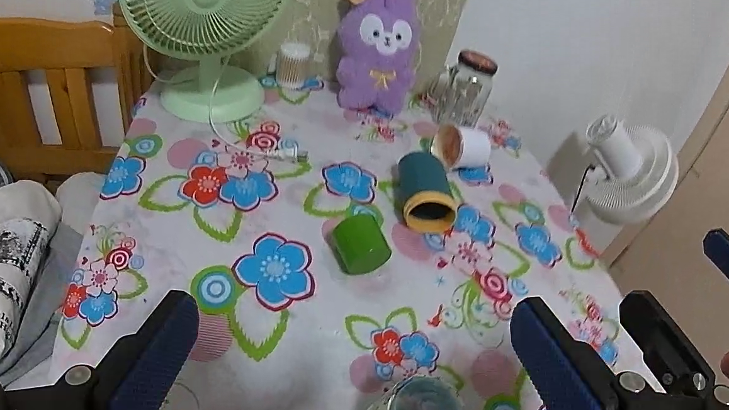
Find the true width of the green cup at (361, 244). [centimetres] 5.6 cm
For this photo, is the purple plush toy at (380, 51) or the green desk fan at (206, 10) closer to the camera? the green desk fan
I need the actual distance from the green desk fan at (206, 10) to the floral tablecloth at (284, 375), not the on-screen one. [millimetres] 397 mm
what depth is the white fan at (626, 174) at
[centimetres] 78.6 cm
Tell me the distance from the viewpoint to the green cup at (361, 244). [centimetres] 38.7 cm
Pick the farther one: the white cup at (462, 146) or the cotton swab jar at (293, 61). the cotton swab jar
